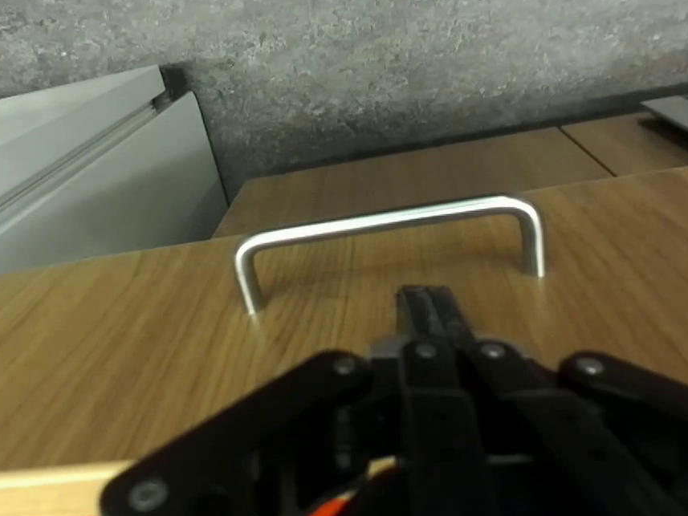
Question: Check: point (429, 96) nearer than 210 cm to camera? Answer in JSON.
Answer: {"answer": true}

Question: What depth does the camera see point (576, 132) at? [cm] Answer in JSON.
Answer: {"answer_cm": 79.4}

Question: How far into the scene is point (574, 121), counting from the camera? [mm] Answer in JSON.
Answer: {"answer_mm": 937}

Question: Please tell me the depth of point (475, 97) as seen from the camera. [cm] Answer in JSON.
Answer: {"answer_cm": 92.9}

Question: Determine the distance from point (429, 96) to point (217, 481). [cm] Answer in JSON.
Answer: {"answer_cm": 90.6}

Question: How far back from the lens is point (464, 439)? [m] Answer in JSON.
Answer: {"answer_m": 0.093}

